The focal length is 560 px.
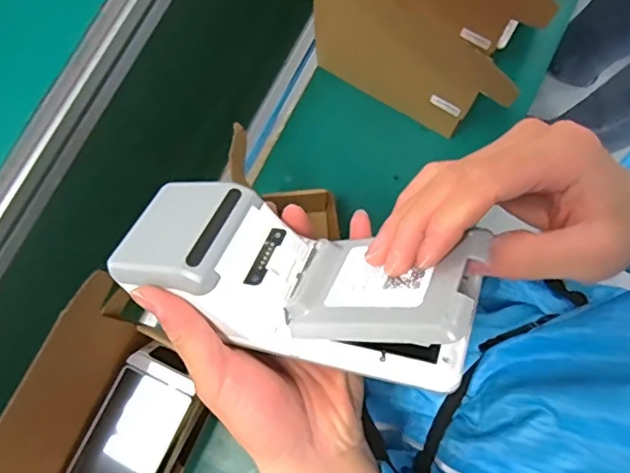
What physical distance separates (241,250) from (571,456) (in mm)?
219

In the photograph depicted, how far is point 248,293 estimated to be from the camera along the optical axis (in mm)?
312

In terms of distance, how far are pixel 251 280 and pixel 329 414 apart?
88mm

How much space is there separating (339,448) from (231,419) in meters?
0.063

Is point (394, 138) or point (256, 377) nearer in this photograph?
point (256, 377)

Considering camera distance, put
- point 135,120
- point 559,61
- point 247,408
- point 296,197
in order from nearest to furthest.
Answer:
point 247,408
point 296,197
point 135,120
point 559,61

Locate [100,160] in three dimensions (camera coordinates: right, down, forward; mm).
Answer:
(-389, -138, 1025)

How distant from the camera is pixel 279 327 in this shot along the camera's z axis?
314 mm

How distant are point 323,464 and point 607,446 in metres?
0.152

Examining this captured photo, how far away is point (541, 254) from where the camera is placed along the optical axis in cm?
28.0

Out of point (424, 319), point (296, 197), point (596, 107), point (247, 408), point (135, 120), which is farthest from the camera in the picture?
point (596, 107)

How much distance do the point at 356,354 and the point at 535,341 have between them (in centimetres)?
15.5

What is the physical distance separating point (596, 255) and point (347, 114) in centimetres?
58.7

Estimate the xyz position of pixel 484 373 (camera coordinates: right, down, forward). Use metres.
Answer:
(0.128, 0.103, 0.425)

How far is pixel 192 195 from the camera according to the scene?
33.8 centimetres

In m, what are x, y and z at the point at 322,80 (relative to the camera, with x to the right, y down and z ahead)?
(0.011, -0.229, 0.829)

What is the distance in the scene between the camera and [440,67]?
633 mm

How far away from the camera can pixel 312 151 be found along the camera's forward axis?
0.809 metres

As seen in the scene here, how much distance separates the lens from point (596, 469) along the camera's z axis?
0.303 m

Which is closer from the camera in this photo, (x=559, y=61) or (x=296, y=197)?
(x=296, y=197)

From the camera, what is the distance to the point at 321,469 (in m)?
0.313

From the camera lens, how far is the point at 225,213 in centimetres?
32.6

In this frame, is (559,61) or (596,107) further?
(559,61)
